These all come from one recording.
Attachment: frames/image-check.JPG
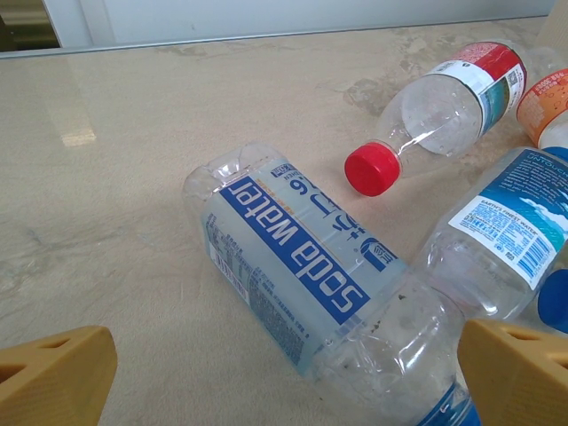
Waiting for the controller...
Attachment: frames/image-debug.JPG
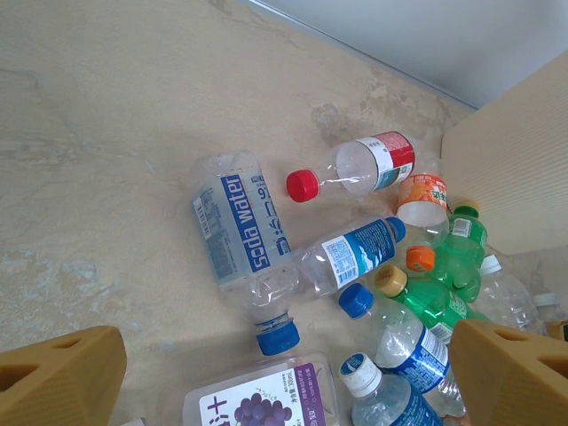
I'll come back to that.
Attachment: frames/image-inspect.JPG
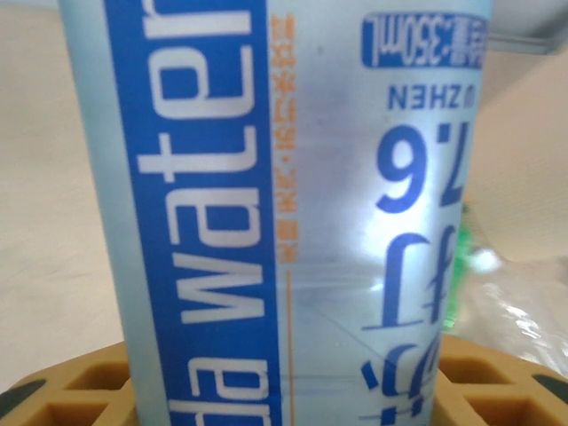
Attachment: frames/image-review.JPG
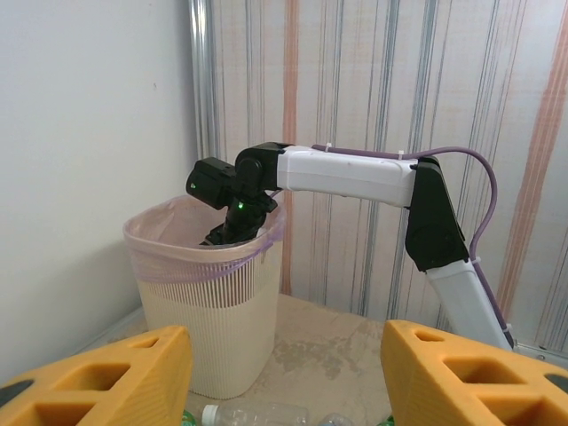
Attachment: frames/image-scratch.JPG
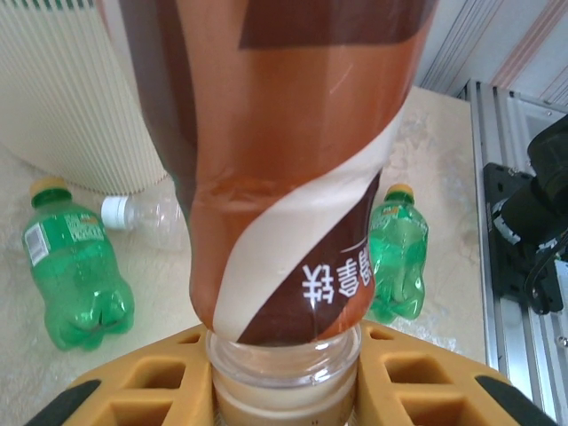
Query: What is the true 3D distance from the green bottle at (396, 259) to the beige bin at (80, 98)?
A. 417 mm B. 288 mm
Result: B.
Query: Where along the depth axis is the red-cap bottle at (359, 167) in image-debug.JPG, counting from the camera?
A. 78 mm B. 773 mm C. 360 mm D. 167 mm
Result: C.
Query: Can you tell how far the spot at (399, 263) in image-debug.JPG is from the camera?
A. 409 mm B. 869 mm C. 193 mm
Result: A.
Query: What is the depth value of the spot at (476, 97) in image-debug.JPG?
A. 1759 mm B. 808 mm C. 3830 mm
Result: B.
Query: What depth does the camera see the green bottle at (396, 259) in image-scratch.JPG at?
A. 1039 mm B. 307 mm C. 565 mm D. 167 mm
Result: B.
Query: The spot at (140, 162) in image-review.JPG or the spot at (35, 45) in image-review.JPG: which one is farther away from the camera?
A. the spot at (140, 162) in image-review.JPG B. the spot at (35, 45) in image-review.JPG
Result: A.
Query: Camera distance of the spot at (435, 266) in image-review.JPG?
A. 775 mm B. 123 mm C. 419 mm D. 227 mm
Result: C.
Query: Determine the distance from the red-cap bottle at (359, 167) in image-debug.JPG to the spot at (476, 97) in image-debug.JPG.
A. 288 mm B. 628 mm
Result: B.
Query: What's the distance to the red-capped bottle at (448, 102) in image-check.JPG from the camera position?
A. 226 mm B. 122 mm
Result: A.
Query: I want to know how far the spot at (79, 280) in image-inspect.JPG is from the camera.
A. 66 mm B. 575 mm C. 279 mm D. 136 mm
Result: C.
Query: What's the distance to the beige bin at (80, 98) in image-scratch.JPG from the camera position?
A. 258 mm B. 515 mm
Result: A.
